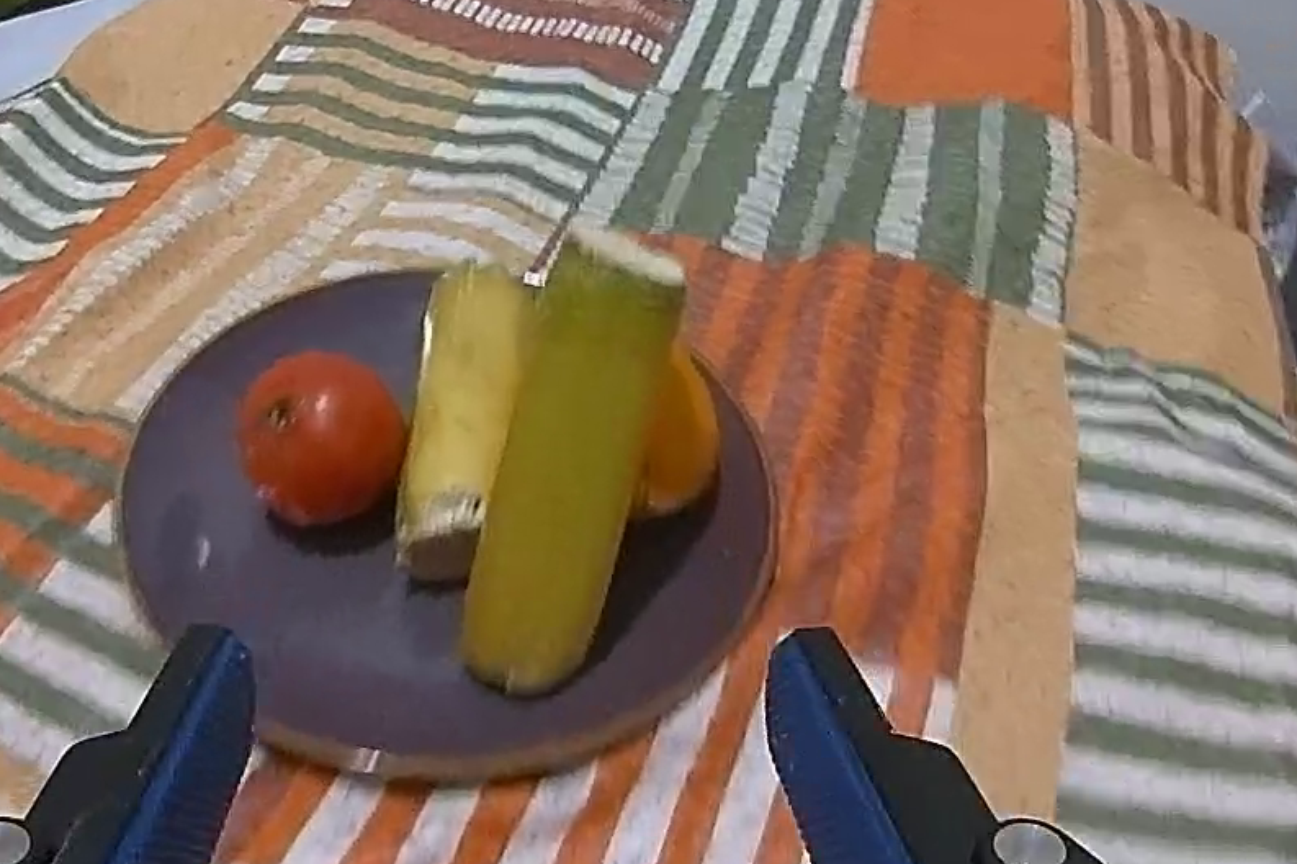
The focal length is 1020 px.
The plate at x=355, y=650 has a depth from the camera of 268mm.
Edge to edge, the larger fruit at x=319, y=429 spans 47mm.
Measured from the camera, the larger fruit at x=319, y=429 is 274mm away.
